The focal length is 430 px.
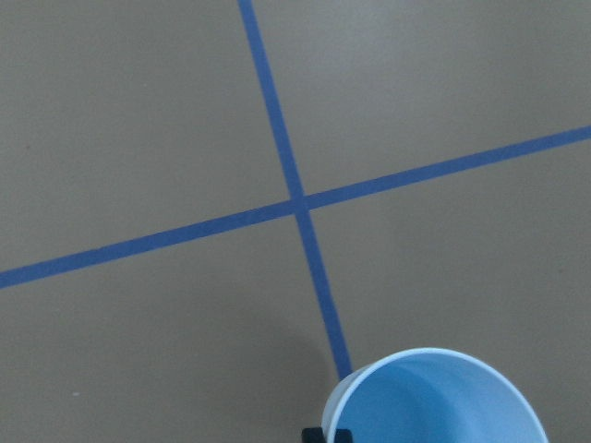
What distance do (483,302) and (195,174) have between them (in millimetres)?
216

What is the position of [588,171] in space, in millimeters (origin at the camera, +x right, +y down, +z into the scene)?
(223, -40, 324)

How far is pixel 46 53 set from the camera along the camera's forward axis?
11.85 inches

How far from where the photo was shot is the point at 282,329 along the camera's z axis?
0.28 meters

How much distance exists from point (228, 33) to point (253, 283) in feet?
0.61

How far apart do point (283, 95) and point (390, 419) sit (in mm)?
224

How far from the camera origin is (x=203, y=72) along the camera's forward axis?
1.016 ft

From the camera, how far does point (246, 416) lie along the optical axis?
0.26 meters

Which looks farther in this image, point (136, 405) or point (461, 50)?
point (461, 50)

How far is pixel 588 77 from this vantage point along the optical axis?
0.34m

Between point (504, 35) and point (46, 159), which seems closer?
point (46, 159)

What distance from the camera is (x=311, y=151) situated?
1.001 feet

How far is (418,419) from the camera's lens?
0.23m

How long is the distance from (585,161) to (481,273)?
0.13 m

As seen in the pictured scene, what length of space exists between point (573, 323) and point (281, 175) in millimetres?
229

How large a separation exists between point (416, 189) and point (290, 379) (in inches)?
6.15

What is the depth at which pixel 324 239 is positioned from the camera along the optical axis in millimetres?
293

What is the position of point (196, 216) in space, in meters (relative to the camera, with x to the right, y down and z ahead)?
(-0.067, -0.005, 0.288)

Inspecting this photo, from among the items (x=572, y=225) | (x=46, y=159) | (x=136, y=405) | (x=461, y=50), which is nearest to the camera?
(x=136, y=405)

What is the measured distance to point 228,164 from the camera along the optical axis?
297 mm

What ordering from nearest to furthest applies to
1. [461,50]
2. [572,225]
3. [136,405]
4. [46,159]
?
1. [136,405]
2. [46,159]
3. [572,225]
4. [461,50]

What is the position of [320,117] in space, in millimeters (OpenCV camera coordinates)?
(18, -77, 311)

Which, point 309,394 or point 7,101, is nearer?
point 309,394
